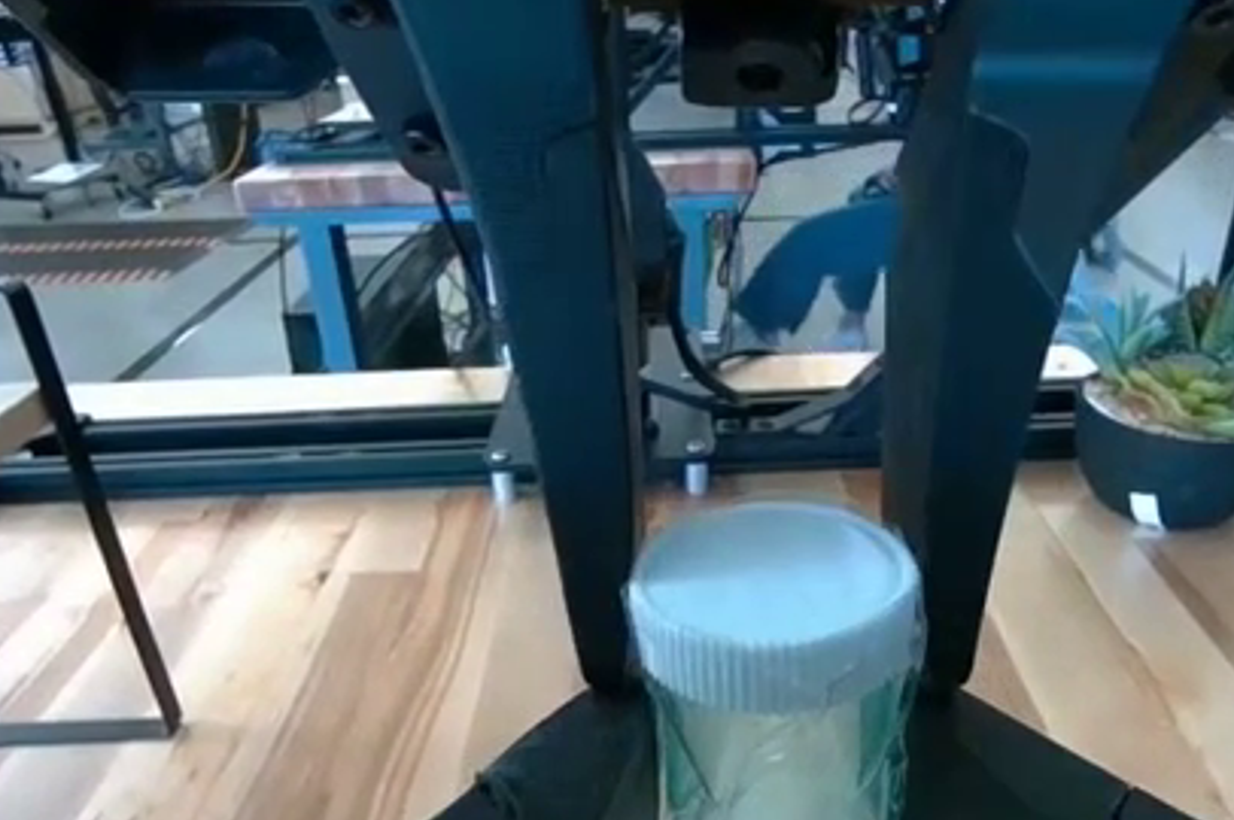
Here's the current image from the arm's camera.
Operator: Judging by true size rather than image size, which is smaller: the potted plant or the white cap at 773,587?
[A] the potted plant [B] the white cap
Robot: B
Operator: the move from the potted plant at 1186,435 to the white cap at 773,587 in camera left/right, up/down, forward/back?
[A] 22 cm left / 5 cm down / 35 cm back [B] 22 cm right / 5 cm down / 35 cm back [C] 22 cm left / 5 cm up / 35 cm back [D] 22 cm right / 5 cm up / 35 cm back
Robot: A
